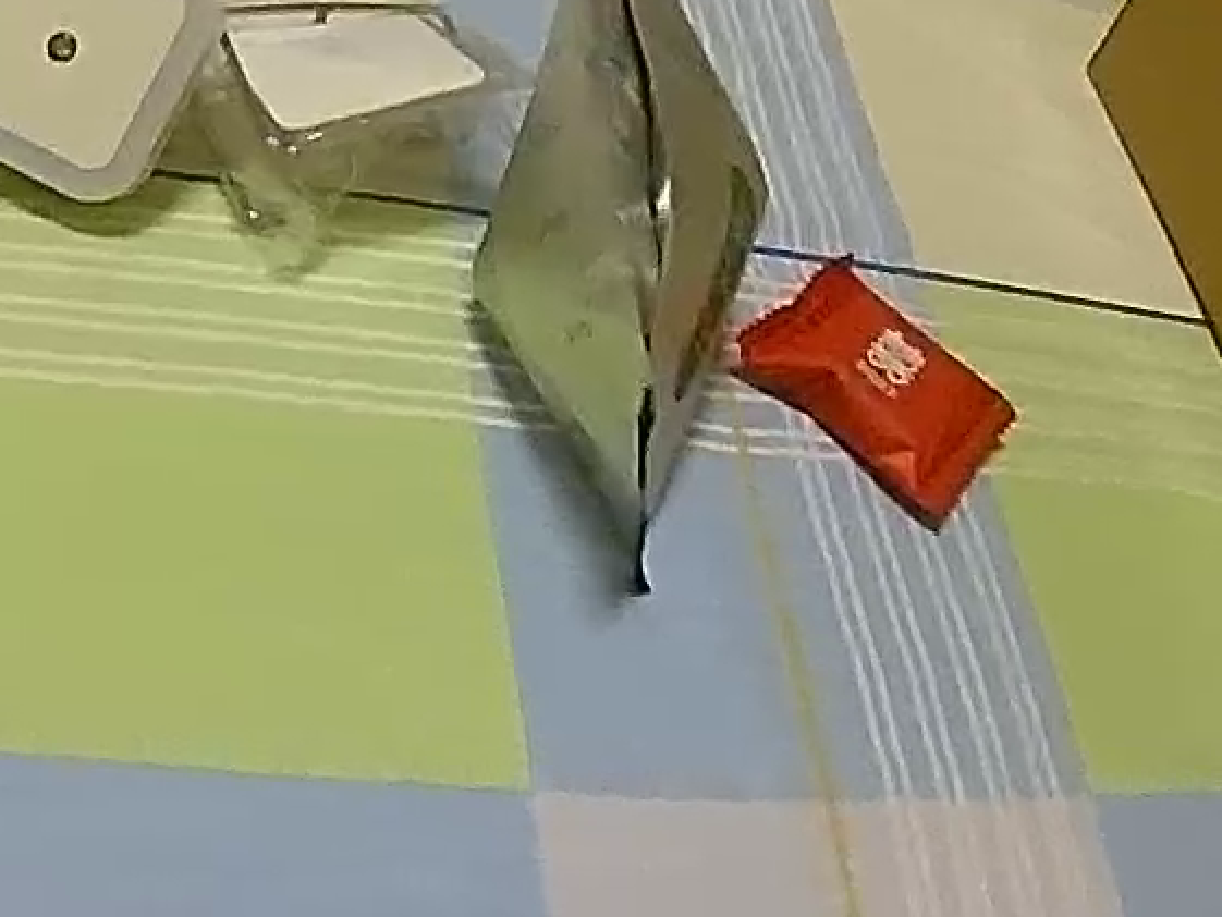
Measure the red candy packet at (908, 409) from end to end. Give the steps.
Actual size: about 6.9 cm
Edge pixels: (780, 307), (981, 467)
Size in the image = sqrt((981 - 780)^2 + (467 - 307)^2) = 257 px
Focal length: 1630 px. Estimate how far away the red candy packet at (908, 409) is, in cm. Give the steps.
Distance = focal length * actual size / size in the image = 1630 * 6.9 / 257 = 43.8 cm
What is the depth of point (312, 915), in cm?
31.2
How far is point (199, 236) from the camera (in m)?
0.40
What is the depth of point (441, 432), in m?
0.39
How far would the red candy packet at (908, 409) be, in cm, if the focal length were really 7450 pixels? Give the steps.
Distance = focal length * actual size / size in the image = 7450 * 6.9 / 257 = 200.0 cm
